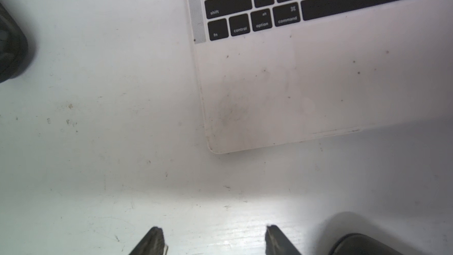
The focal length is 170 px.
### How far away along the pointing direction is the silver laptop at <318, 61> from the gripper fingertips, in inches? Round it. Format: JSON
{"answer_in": 4}

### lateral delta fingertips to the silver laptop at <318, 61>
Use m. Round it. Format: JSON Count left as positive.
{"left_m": -0.09}

